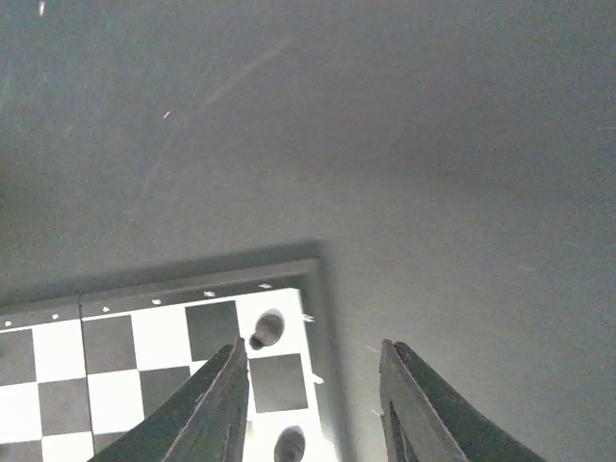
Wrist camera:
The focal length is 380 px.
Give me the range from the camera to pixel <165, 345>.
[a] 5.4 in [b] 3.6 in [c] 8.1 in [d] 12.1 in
c
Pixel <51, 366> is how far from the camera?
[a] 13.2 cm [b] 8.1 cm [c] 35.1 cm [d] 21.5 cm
d
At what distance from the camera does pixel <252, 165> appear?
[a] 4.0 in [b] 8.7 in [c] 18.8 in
b
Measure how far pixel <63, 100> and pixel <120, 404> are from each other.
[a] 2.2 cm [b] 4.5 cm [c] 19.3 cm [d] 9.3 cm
c
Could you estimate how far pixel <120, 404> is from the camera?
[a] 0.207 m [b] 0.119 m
a
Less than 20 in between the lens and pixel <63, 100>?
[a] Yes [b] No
a
